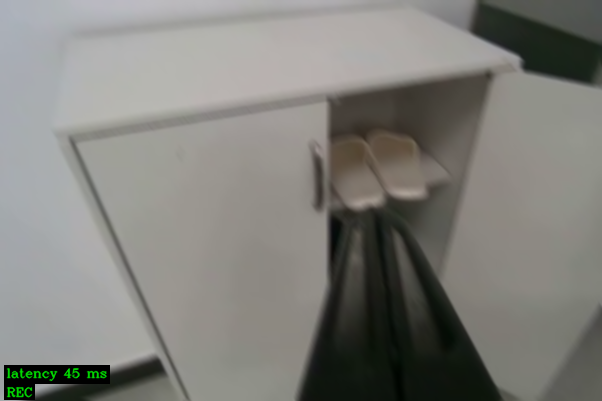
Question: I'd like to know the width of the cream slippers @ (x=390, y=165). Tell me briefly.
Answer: The cream slippers @ (x=390, y=165): about 73 mm.

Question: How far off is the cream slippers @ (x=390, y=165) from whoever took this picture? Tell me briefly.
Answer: I'd say 659 mm.

